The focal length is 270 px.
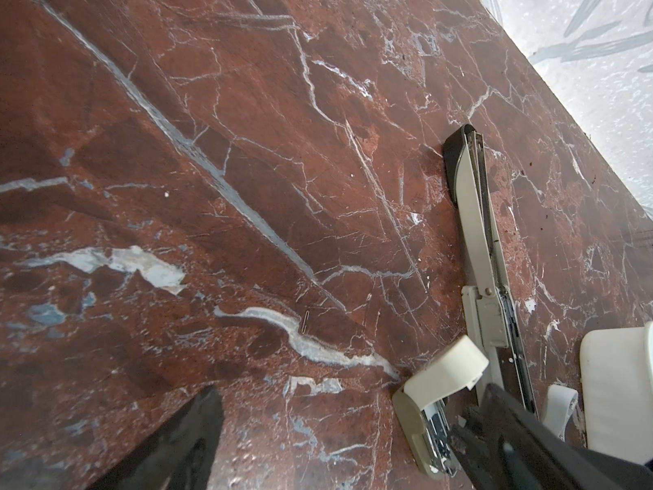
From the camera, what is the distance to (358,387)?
0.570ft

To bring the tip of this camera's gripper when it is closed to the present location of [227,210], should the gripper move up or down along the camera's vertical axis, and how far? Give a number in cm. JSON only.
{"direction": "up", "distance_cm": 6.9}

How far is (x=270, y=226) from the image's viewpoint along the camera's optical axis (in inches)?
6.68

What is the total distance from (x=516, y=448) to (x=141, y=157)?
0.617ft

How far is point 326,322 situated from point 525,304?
235mm

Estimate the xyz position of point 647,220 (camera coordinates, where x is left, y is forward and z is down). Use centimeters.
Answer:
(-73.3, 55.9, -5.3)

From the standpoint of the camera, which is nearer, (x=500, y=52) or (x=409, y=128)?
(x=409, y=128)

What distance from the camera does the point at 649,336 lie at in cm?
24.6

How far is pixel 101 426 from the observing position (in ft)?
0.40

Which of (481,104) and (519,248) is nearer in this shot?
(519,248)

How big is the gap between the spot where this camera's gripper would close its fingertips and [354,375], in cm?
8.5

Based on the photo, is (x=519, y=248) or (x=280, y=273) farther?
(x=519, y=248)

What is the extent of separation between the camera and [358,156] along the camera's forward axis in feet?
0.69

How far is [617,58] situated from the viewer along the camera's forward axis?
39.4cm

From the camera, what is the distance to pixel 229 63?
0.587 ft

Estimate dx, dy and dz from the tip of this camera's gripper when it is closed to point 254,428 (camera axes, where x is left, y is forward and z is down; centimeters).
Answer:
(4.4, 5.1, 3.7)

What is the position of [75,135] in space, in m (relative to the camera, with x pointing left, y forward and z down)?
(0.115, 0.138, -0.047)

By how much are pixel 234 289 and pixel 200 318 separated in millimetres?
21

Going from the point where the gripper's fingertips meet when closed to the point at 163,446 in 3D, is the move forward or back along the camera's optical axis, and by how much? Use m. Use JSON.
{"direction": "back", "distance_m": 0.022}

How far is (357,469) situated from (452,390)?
0.253ft

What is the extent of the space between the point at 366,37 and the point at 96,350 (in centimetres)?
27.8

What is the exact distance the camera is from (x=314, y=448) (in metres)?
0.15

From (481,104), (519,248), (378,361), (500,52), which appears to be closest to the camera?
(378,361)

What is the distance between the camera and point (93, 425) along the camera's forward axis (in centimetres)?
12.1

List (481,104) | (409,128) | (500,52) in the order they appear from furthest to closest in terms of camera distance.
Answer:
(500,52), (481,104), (409,128)

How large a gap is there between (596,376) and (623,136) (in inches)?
19.14

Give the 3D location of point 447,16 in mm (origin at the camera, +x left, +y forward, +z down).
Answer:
(-147, 316, -257)
